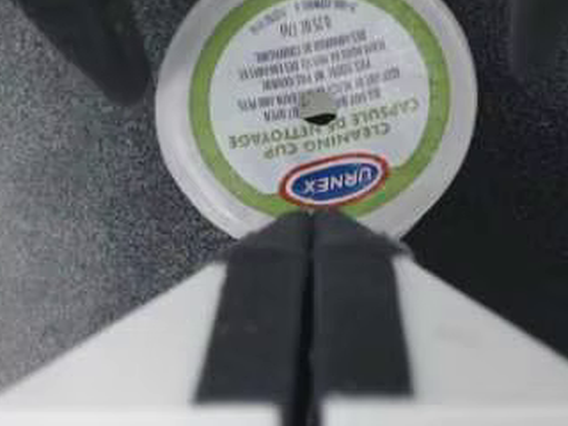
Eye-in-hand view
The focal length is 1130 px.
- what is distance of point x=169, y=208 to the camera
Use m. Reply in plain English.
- In camera coordinates, point x=169, y=208 has a depth of 0.211 meters.
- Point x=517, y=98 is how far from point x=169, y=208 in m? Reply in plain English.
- distance from point x=169, y=208 to point x=517, y=98 is roughly 0.068 meters
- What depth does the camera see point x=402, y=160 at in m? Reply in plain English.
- Seen from the camera, point x=402, y=160 lies at a depth of 0.159 meters.
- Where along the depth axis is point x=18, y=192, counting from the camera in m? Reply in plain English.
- The estimated depth of point x=18, y=192 from the camera is 0.215 meters.
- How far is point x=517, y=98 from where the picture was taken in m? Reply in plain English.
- The range from the camera to point x=517, y=98 is 0.212 meters.
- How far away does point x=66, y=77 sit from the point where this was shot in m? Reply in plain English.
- From the lens, point x=66, y=77 is about 0.220 meters away.
